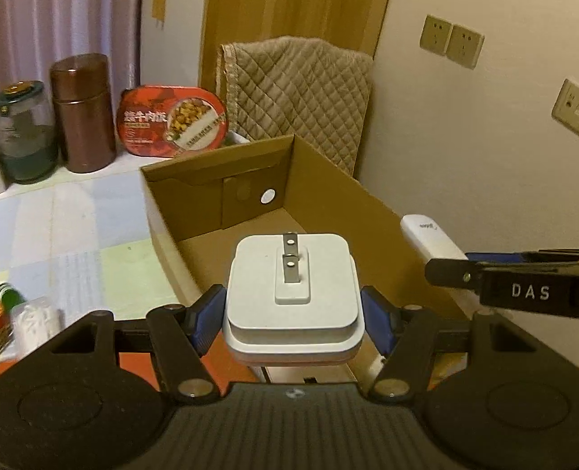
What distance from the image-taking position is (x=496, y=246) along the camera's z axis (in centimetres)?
70.6

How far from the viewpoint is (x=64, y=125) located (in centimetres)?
45.1

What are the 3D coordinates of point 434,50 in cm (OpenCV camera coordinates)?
(35.8, -44.7, 67.8)

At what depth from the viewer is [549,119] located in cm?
50.6

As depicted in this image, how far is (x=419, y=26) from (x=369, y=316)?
2.756 feet

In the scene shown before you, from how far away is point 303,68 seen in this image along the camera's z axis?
0.68m

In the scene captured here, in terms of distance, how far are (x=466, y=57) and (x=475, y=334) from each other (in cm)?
77.6

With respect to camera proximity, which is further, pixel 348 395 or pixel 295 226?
pixel 295 226

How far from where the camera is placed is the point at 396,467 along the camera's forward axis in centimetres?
4.2

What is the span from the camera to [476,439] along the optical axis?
4.4 centimetres

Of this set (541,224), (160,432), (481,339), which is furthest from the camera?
(541,224)

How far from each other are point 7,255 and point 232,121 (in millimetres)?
501

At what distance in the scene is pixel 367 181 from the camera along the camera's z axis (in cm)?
102.3

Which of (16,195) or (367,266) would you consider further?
(16,195)

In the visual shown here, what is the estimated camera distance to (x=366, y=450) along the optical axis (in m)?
0.05

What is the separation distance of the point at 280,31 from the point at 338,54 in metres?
0.15

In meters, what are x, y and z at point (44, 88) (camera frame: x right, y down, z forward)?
(-0.416, -0.237, 0.415)

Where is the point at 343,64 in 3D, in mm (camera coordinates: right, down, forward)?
(129, -408, 725)

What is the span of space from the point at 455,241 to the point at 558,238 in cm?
28.8

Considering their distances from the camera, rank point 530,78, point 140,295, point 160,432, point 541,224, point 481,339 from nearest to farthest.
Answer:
point 160,432 < point 481,339 < point 140,295 < point 530,78 < point 541,224

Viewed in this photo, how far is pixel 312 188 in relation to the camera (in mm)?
448

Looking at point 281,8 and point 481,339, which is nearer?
point 481,339

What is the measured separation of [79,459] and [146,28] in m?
1.31
